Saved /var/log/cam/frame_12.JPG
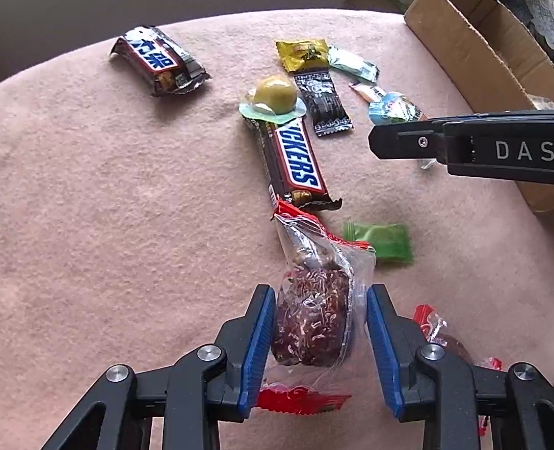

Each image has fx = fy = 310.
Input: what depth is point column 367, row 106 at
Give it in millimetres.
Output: Roughly 214 millimeters.
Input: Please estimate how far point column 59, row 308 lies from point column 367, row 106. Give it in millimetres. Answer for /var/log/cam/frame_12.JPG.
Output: Close to 240 millimeters.
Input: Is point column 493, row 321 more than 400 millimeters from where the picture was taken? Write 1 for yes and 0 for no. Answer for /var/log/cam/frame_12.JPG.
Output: 0
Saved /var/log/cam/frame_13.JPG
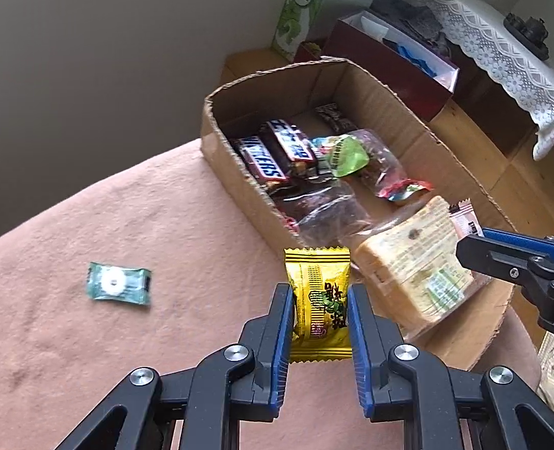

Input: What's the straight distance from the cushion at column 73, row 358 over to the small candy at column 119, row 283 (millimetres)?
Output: I get 66 millimeters.
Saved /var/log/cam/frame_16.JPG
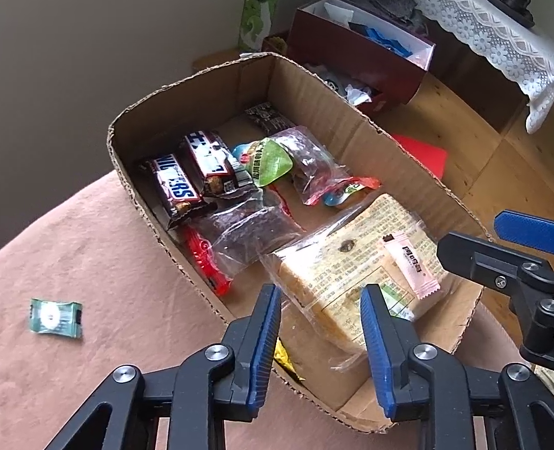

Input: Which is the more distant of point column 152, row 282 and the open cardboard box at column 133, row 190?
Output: I'd go with point column 152, row 282.
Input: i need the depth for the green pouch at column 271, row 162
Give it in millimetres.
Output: It's 229 millimeters away.
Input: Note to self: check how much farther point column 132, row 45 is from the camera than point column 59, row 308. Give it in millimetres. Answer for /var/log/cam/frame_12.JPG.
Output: Approximately 35 millimeters.
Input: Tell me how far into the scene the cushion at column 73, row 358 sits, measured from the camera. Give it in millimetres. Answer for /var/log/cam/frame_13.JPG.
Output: The depth is 166 millimeters.
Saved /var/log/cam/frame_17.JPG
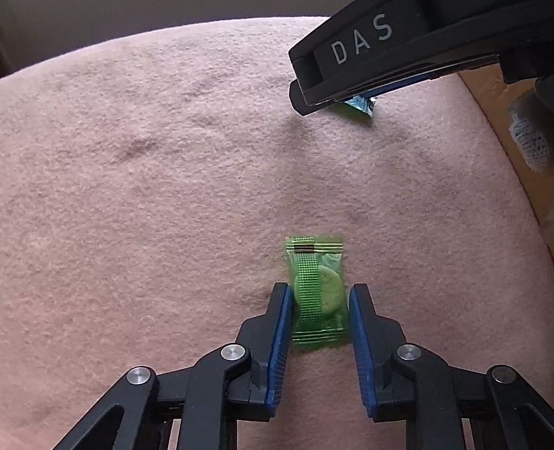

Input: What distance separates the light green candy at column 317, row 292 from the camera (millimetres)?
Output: Depth: 125 millimeters.
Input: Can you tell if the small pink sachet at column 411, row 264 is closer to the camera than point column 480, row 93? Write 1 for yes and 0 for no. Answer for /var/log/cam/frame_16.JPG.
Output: 1
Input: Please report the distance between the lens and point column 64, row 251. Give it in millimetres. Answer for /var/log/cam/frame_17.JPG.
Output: Close to 123 millimeters.
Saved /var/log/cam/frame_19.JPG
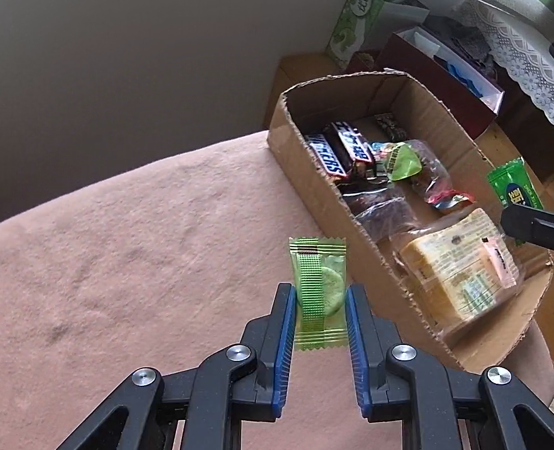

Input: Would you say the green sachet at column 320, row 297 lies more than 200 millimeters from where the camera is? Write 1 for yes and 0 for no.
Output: 0
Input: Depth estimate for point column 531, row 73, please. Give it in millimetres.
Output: It's about 674 millimeters away.
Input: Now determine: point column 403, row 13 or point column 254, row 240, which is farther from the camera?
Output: Point column 403, row 13 is further.
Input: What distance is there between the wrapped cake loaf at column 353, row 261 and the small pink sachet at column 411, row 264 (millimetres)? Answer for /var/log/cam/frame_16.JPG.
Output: Just about 39 millimeters.
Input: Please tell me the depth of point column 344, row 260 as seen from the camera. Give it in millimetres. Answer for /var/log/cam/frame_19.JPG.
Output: Estimated at 132 millimeters.
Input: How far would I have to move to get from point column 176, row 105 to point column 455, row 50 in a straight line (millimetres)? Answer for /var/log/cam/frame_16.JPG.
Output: I get 1260 millimeters.
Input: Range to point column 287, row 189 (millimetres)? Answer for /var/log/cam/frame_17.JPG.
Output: Roughly 144 millimeters.
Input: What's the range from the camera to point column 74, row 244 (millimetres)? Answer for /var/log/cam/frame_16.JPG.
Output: The camera is 211 millimeters from point column 74, row 244.
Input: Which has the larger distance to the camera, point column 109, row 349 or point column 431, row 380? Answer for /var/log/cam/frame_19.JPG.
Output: That's point column 109, row 349.
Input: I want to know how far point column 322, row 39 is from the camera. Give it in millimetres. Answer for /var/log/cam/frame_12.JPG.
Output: It's 220 millimeters away.
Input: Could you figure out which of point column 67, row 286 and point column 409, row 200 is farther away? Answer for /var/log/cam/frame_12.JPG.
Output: Point column 409, row 200 sits farther back.
